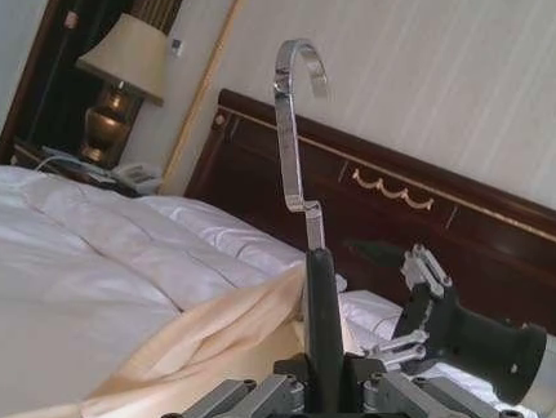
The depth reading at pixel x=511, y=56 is 1.88 m.
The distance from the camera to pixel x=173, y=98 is 2.73 m.
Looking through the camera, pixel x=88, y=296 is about 0.90 m away.
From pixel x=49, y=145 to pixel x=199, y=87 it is 1.55 m.
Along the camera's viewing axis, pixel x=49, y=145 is 3.62 m out.
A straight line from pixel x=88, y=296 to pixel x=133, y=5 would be 2.54 m long.
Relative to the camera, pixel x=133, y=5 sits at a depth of 3.02 m.
